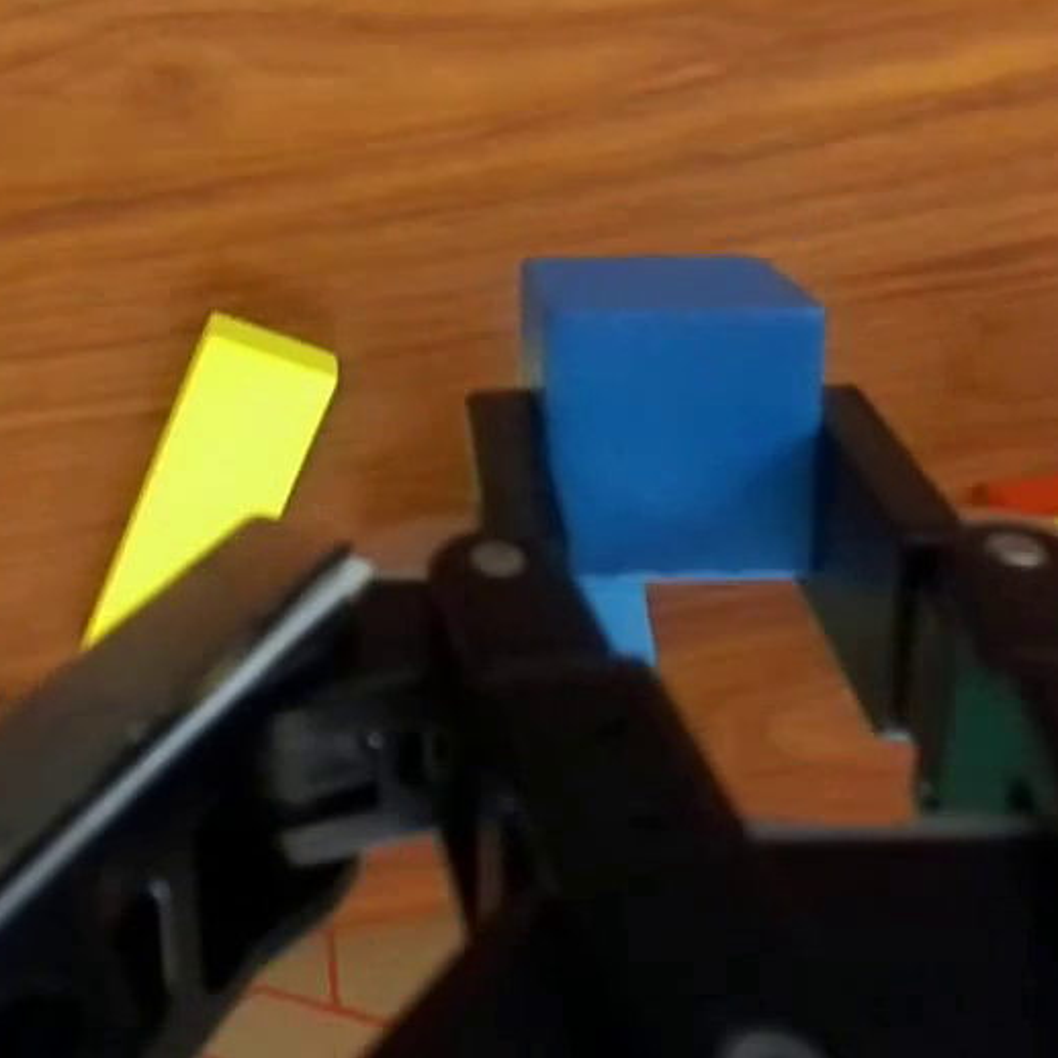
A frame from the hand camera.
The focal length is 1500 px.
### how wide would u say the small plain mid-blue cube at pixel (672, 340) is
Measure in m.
0.030 meters.

